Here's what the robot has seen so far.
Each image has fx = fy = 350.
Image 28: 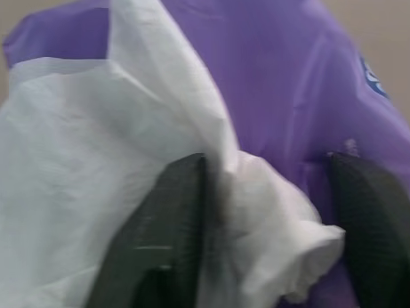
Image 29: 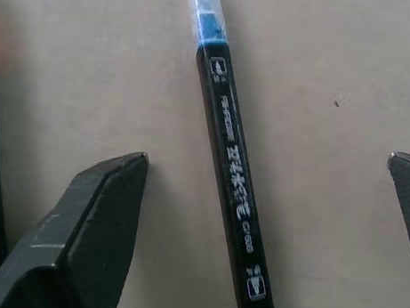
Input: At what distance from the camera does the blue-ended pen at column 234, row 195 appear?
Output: 10.1 cm
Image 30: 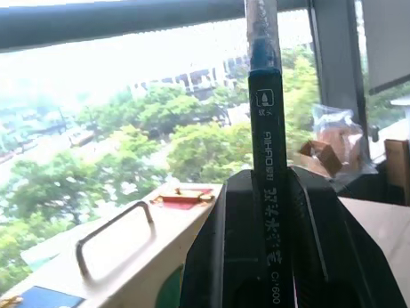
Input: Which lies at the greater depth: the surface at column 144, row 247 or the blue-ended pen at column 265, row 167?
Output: the surface at column 144, row 247
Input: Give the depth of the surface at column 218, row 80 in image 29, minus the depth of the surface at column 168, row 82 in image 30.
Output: -98.7 cm
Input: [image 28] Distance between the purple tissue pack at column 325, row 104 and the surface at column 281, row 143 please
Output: 1.8 cm
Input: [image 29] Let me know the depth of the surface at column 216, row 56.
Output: 11.0 cm
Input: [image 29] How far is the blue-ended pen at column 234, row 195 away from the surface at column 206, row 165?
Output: 1.4 cm
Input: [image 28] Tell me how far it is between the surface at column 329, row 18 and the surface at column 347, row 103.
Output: 3.0 cm
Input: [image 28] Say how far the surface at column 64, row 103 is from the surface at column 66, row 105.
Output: 0.1 cm
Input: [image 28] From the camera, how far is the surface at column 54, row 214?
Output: 9.8 cm
